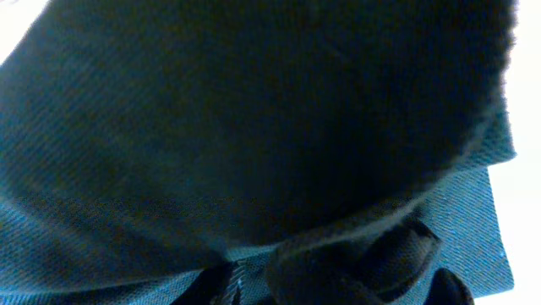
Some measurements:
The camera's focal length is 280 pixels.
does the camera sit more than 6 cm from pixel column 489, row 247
Yes.
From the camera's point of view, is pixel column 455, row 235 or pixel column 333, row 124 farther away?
Pixel column 455, row 235.
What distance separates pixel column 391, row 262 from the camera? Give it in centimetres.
10.4 cm.
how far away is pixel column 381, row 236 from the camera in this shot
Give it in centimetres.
10.7 cm.
